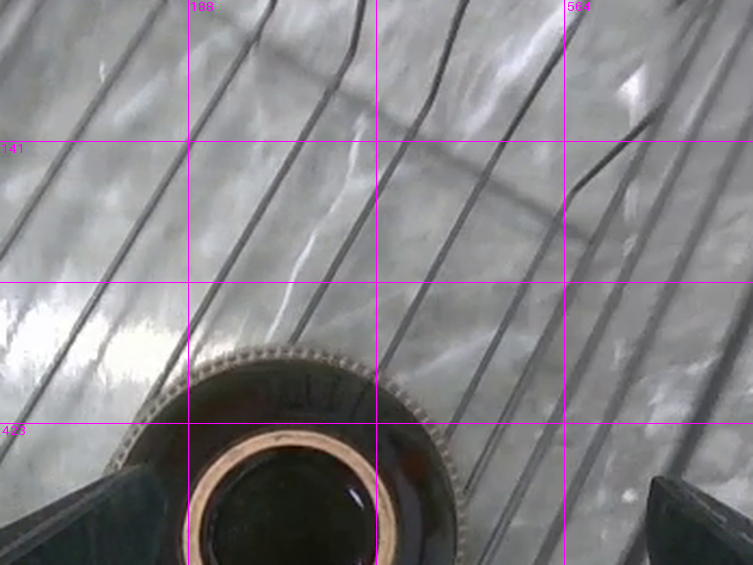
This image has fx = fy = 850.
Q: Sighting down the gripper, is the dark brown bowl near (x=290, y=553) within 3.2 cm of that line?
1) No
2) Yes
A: 1
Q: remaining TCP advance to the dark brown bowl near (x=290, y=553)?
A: 2.3 cm
